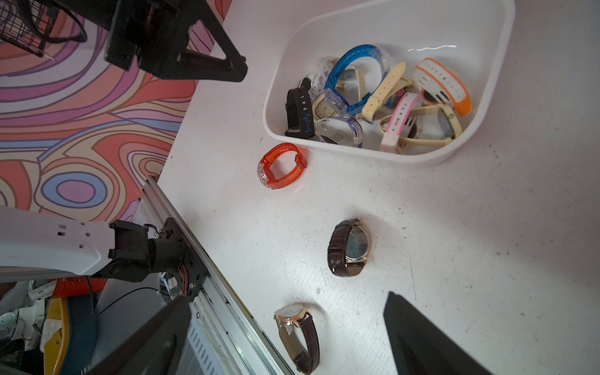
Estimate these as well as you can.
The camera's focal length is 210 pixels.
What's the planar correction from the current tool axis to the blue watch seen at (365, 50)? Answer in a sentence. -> To line the gripper up with the blue watch seen at (365, 50) in its own frame, it should move 9.1 cm right and 11.3 cm up.
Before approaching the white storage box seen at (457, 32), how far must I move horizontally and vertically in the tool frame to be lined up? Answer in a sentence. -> In the gripper's frame, pointing the fingers straight at the white storage box seen at (457, 32) calls for a shift of 17.6 cm right and 12.6 cm up.
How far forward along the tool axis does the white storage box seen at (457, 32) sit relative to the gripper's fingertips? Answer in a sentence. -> The remaining forward travel before the fingers are even with the white storage box seen at (457, 32) is 20.9 cm.
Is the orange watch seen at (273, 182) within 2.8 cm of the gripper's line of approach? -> No.
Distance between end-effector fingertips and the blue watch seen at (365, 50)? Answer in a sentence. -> The distance from the fingertips to the blue watch seen at (365, 50) is 28.5 cm.
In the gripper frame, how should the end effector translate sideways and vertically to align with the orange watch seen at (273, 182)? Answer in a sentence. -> In the gripper frame, pointing the fingers straight at the orange watch seen at (273, 182) calls for a shift of 2.9 cm left and 5.3 cm down.
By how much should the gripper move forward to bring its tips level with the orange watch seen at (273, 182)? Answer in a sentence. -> Along where the gripper points, the separation between its tips and the orange watch seen at (273, 182) is 23.2 cm.
